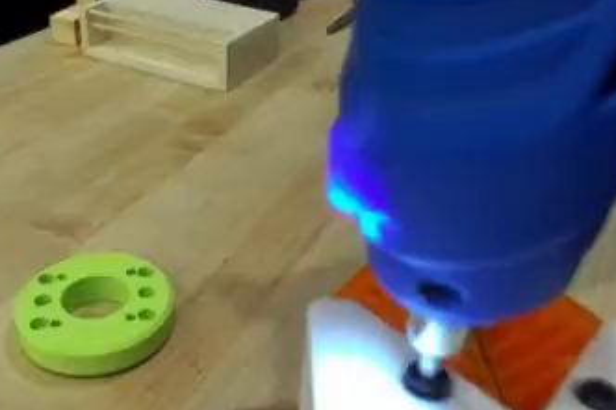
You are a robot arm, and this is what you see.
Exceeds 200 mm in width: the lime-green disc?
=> no
